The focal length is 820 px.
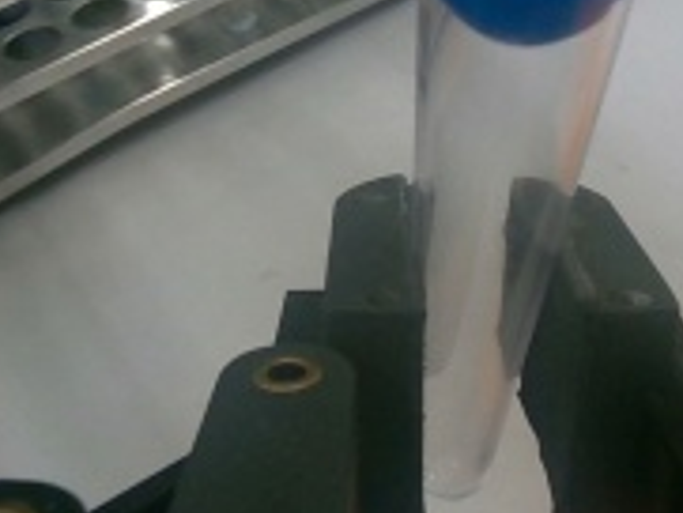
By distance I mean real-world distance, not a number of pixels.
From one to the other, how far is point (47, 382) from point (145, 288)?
0.037 m

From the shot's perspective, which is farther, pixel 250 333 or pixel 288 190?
pixel 288 190

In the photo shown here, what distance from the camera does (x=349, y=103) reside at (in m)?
0.285

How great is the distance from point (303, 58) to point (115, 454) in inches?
6.38

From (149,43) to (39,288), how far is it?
0.092m

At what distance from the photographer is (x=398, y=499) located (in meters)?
0.080

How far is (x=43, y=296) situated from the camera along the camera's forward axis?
0.811 ft

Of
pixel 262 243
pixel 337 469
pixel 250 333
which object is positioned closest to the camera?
pixel 337 469

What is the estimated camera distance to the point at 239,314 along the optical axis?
23.2 cm

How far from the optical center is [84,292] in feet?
0.808

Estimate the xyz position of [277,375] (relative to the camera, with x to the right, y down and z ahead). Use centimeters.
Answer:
(-0.6, 1.1, 7.4)

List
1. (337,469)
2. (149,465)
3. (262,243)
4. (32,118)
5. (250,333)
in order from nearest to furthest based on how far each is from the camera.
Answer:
(337,469) → (149,465) → (250,333) → (262,243) → (32,118)

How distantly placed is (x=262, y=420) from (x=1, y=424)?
176mm

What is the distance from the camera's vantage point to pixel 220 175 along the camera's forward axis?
271mm

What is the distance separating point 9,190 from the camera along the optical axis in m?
0.269

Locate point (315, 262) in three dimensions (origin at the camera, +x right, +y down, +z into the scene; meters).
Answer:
(-0.007, 0.002, 0.240)

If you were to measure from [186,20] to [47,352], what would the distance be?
12.3 cm

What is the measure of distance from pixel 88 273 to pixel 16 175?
0.044 meters

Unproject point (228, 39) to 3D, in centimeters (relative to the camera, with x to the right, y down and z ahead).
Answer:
(-3.9, -7.6, 29.0)

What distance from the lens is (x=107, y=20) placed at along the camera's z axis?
26.7 centimetres

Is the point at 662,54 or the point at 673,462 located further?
the point at 662,54

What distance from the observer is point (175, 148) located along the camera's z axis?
0.927ft

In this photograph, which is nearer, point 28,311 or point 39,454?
point 39,454
